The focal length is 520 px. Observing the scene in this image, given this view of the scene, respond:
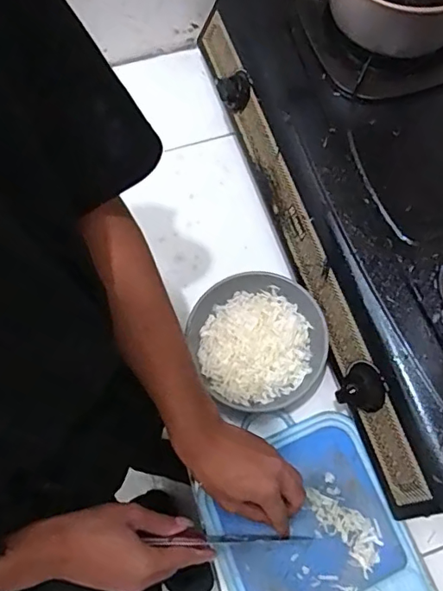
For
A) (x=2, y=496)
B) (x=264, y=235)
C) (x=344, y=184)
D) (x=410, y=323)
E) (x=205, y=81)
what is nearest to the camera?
(x=2, y=496)

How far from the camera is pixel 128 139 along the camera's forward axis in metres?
0.391

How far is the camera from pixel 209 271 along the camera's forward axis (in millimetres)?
677

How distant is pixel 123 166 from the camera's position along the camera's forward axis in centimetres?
40.1

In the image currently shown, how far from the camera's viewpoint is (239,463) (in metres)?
0.500

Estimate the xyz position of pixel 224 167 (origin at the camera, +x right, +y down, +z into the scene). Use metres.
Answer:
(0.007, -0.184, 0.734)

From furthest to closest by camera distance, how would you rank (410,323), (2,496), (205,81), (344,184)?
(205,81), (344,184), (410,323), (2,496)

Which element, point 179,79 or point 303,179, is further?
point 179,79

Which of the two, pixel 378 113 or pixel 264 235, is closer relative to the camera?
pixel 378 113

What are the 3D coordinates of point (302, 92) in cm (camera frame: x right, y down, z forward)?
(10.4, -25.5, 63.2)

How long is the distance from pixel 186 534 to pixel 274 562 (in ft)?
0.339

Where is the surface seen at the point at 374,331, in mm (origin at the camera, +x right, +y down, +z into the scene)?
(166, 38, 540)

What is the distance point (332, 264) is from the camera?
22.74 inches

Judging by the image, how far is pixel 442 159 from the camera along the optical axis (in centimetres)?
58.3

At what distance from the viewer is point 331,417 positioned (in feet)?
1.956

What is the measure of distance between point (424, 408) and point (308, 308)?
17.6 centimetres

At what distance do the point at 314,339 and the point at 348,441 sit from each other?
12.1cm

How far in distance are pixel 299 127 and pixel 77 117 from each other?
1.062 ft

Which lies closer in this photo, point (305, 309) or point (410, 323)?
point (410, 323)

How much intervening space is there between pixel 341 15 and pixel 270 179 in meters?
0.210

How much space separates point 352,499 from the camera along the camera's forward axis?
56.1cm

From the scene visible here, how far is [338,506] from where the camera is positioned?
0.560m

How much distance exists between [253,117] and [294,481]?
1.440 ft
